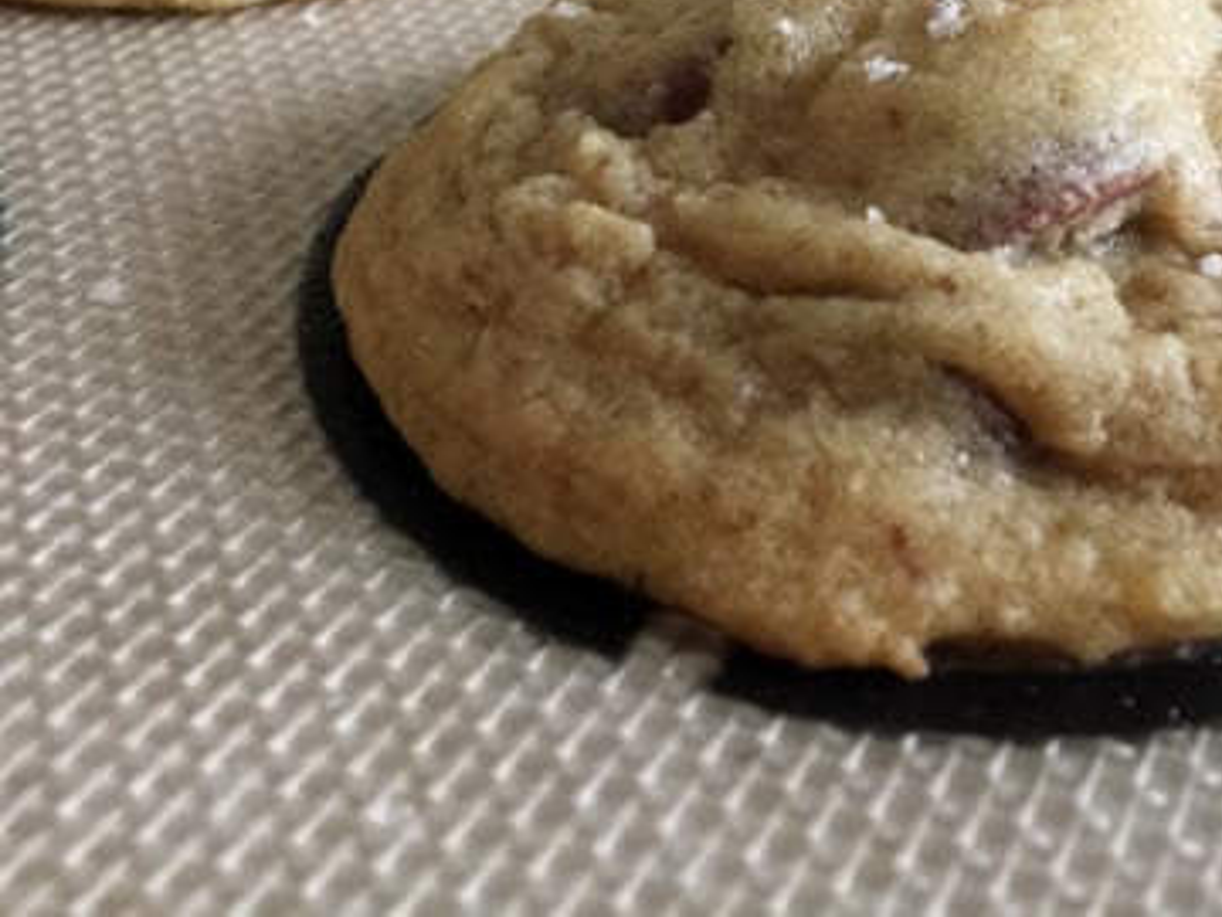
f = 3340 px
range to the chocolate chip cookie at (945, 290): 169 mm.
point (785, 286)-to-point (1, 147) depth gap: 30 mm.
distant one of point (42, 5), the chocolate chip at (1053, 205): Point (42, 5).
